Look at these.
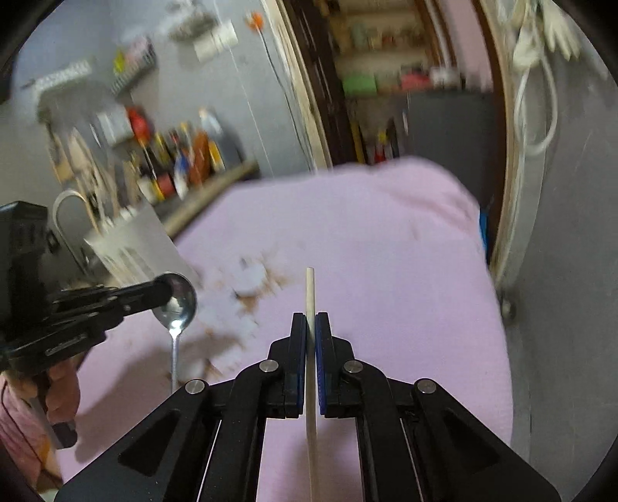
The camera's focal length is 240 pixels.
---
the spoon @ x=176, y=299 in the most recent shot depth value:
17 centimeters
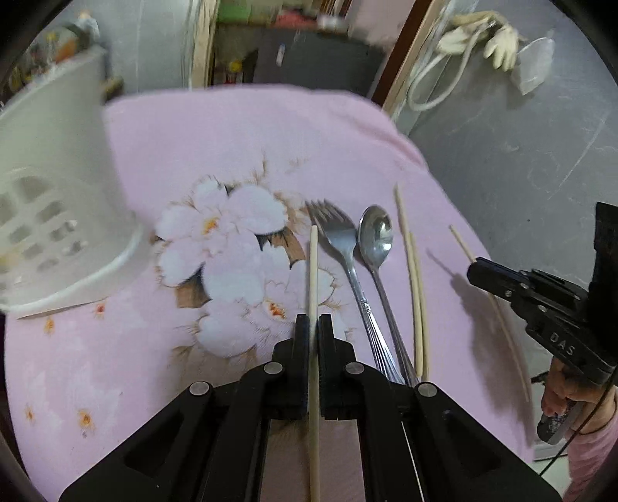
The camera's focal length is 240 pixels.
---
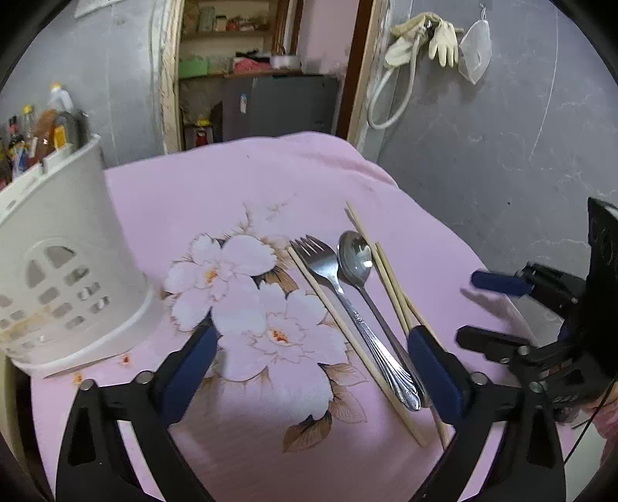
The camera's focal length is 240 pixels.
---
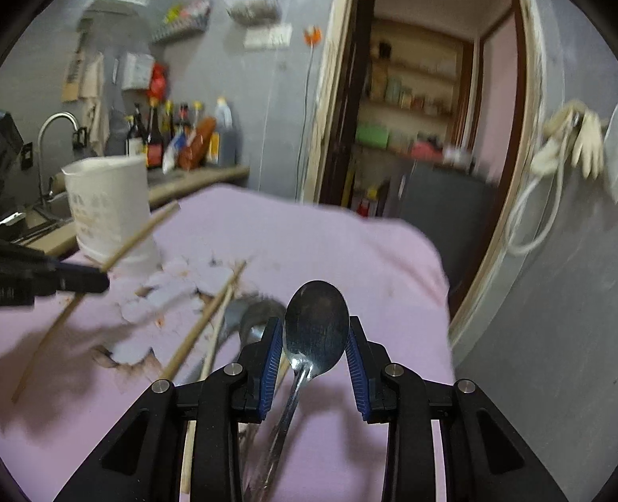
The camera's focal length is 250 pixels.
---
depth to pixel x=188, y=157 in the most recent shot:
68 centimeters
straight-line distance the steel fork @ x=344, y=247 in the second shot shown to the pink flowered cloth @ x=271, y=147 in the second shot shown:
14 centimeters
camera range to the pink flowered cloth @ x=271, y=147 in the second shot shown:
23 centimeters
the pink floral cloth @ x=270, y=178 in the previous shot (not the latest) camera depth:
29 centimeters
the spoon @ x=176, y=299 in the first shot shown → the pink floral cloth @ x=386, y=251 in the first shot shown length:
20 centimeters
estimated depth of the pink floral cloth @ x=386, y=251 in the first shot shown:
23 centimeters
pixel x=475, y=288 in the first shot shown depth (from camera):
16 centimeters
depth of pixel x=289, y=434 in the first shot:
12 centimeters
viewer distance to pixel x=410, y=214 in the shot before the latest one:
27 centimeters
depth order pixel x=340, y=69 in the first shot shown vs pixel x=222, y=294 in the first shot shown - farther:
pixel x=340, y=69 in the first shot shown
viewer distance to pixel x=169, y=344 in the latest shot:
16 centimeters
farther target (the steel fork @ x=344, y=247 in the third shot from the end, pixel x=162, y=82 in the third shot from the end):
pixel x=162, y=82 in the third shot from the end
